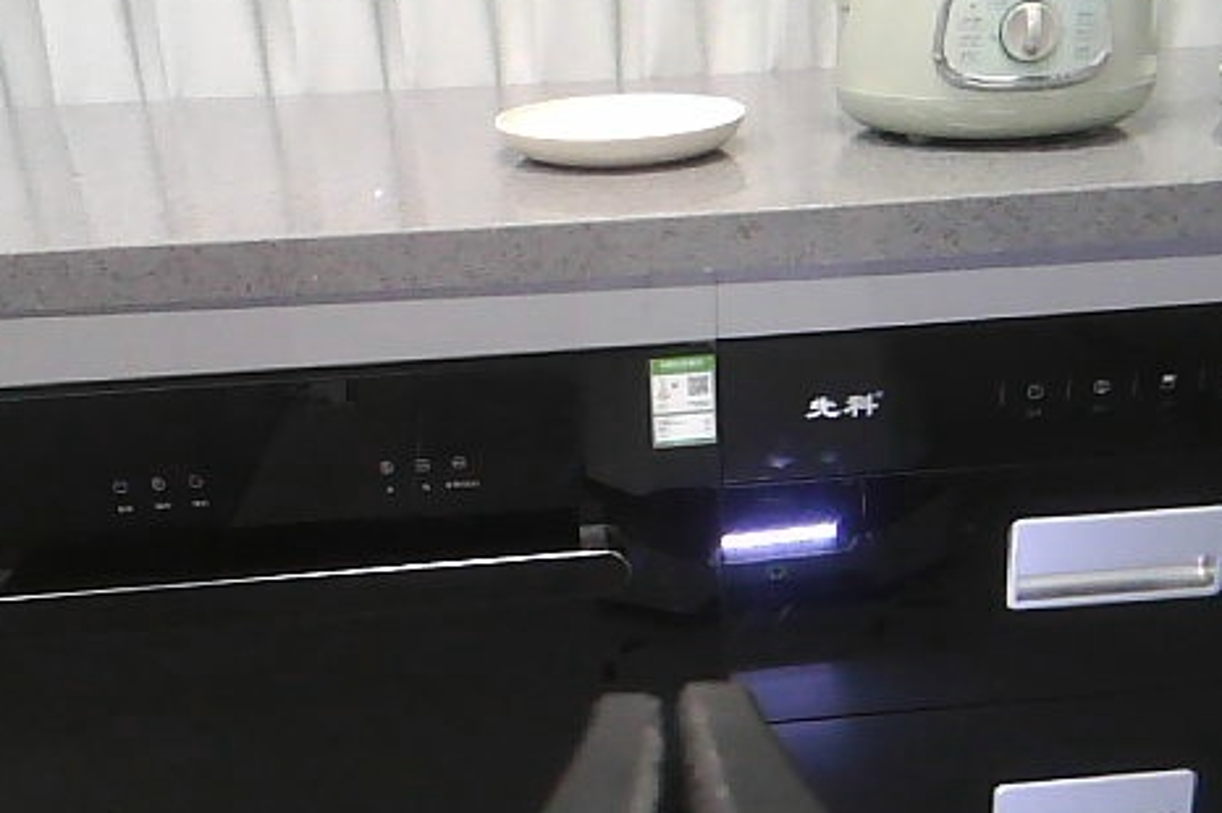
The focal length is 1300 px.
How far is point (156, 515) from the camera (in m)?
0.884
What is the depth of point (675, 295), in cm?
85.4
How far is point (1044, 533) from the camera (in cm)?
95.2
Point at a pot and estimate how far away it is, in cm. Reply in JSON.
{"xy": [989, 45], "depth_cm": 90.6}
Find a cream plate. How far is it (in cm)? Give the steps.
Location: (651, 140)
Edge pixels: (505, 137), (740, 123)
Apparent size = √((740 − 505)² + (137 − 123)²) = 235 px
Physical size ≈ 17.5 cm
Depth = focal length × physical size / apparent size = 1300 × 17.5 / 235 = 96.8 cm
